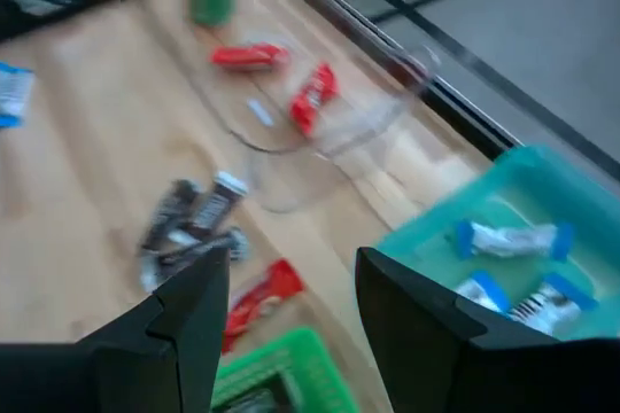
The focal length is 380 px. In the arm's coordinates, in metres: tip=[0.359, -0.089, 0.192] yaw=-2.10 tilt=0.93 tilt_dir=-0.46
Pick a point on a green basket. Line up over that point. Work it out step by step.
Green basket: pixel (294, 355)
Where the gripper would land: (305, 366)
Error right in the picture: about -0.006 m
Error up in the picture: about 0.007 m
Picture right, in the arm's axes = (cos(yaw), sin(yaw)) = (cos(-2.10), sin(-2.10)) = (-0.505, -0.863)
Picture up, in the arm's axes = (-sin(yaw), cos(yaw)) = (0.863, -0.505)
Move = error right * picture right + error up * picture up = -0.006 * (-0.505, -0.863) + 0.007 * (0.863, -0.505) = (0.009, 0.002) m
New position = tip + move = (0.359, -0.089) + (0.009, 0.002) = (0.368, -0.087) m
Length of the move = sqrt(0.009^2 + 0.002^2) = 0.009 m
Lined up to begin with (within 0.02 m)? 0.009 < 0.02, so yes
